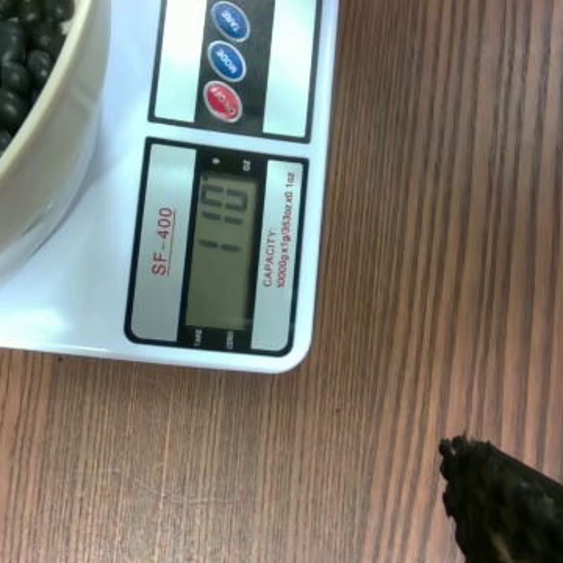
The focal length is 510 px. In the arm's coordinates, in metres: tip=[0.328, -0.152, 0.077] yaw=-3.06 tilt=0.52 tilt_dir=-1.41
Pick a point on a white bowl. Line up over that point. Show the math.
White bowl: at (27, 190)
Going straight down, the gripper lands at: (230, 393)
Offset right in the picture ≈ -0.038 m
Offset up in the picture ≈ 0.052 m
Picture right, in the arm's axes = (cos(yaw), sin(yaw)) = (cos(-3.06), sin(-3.06)) = (-0.997, -0.082)
Picture up, in the arm's axes = (-sin(yaw), cos(yaw)) = (0.082, -0.997)
Move = offset right × picture right + offset up × picture up = -0.038 × (-0.997, -0.082) + 0.052 × (0.082, -0.997) = (0.042, -0.049) m
Goal = tip + move = (0.328, -0.152) + (0.042, -0.049) = (0.370, -0.201) m
Distance to move = √(0.042² + (-0.049)²) = 0.065 m
Lined up before moving (within 0.02 m)? 0.065 ≥ 0.02, so no
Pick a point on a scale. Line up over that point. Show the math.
Scale: at (169, 276)
Going straight down, the gripper lands at: (230, 393)
Offset right in the picture ≈ -0.019 m
Offset up in the picture ≈ 0.041 m
Picture right, in the arm's axes = (cos(yaw), sin(yaw)) = (cos(-3.06), sin(-3.06)) = (-0.997, -0.082)
Picture up, in the arm's axes = (-sin(yaw), cos(yaw)) = (0.082, -0.997)
Move = offset right × picture right + offset up × picture up = -0.019 × (-0.997, -0.082) + 0.041 × (0.082, -0.997) = (0.022, -0.039) m
Goal = tip + move = (0.328, -0.152) + (0.022, -0.039) = (0.350, -0.191) m
Distance to move = √(0.022² + (-0.039)²) = 0.045 m
Lined up before moving (within 0.02 m)? 0.045 ≥ 0.02, so no
